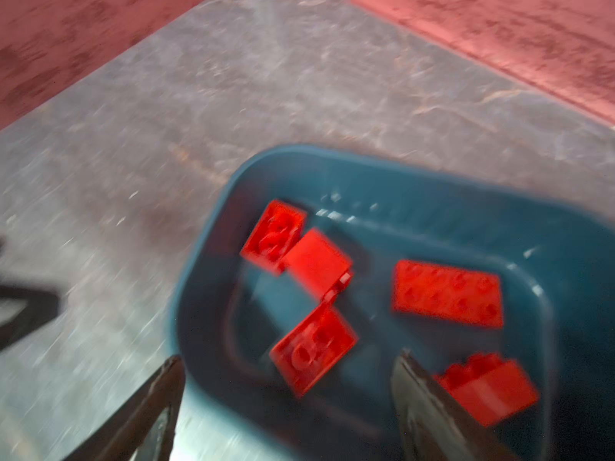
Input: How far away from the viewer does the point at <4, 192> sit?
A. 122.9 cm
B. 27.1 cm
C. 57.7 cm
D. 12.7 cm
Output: B
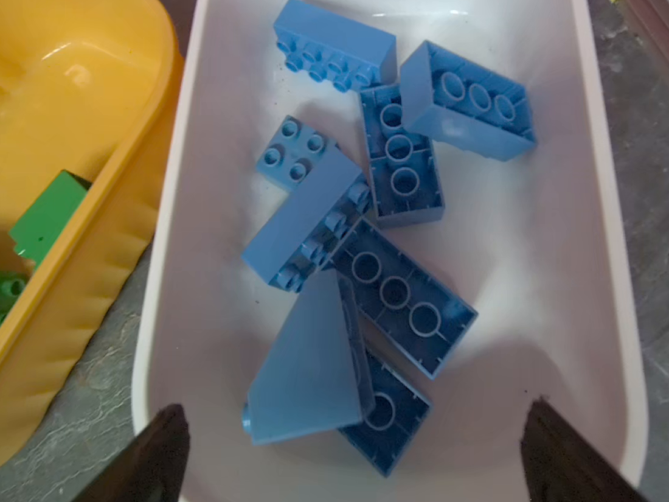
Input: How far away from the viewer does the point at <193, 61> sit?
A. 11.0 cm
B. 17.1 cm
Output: B
